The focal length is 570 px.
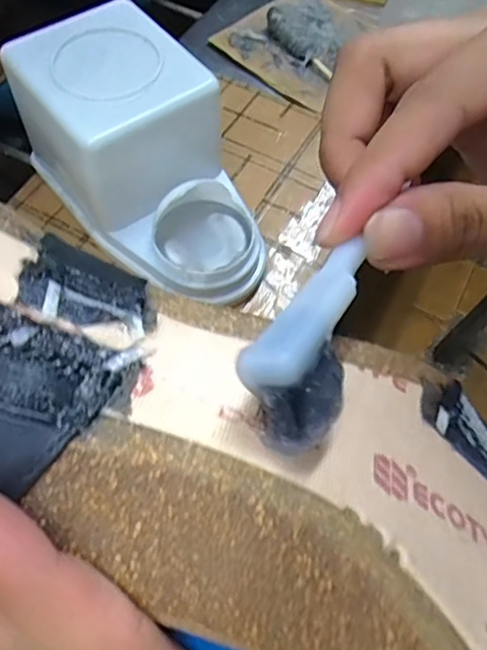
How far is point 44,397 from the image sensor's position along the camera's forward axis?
11.1 cm

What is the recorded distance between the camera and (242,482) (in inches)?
4.46

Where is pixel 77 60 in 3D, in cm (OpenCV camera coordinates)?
(-9.9, -15.8, 33.6)

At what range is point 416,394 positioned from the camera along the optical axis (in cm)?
14.8

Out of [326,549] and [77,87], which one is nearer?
[326,549]

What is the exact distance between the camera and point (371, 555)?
0.11 meters

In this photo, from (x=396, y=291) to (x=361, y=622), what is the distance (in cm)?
126.0

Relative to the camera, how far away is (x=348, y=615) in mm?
104

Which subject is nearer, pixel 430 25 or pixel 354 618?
pixel 354 618

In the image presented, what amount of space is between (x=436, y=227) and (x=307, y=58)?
1.361 ft

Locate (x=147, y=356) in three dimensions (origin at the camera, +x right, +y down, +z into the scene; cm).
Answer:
(-2.1, 0.7, 12.6)

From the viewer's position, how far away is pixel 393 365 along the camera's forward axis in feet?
0.49

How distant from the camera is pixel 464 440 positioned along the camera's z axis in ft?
0.50

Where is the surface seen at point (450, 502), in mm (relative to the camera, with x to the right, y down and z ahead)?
(48, 41, 131)

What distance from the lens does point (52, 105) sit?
0.32 m

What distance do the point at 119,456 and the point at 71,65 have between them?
296 millimetres

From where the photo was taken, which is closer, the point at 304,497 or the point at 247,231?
the point at 304,497

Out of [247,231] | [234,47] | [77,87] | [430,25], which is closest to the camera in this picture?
[430,25]

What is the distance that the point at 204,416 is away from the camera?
121 millimetres

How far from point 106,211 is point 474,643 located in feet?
1.01

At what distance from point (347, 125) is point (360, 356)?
0.216 feet

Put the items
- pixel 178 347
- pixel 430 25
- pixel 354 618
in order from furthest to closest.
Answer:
pixel 430 25, pixel 178 347, pixel 354 618
